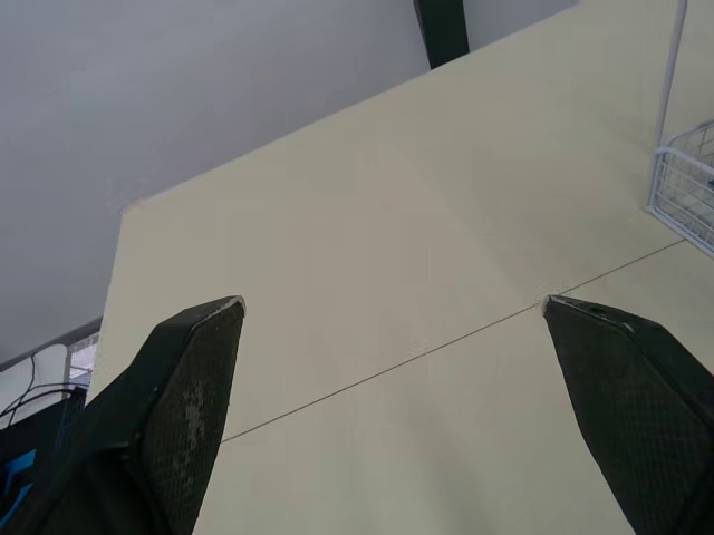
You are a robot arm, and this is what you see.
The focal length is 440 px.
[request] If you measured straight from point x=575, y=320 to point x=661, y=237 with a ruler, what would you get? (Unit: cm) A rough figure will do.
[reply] 28
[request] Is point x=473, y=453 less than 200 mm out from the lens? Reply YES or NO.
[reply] NO
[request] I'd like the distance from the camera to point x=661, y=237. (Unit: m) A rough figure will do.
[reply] 0.31
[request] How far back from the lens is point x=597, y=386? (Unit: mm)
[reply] 81
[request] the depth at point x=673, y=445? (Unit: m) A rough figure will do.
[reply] 0.06
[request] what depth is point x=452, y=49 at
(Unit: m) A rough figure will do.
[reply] 0.72
